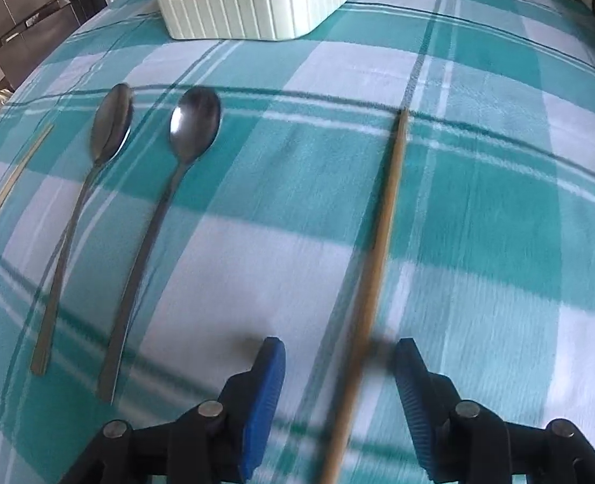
1. Please report the distance between the lens and point x=223, y=94.
A: 10 cm B: 21 cm
B
2. Check: point x=381, y=387 nearer than 20 cm to camera?
A: Yes B: No
A
3. point x=574, y=311 further from lens than point x=269, y=13
A: Yes B: No
B
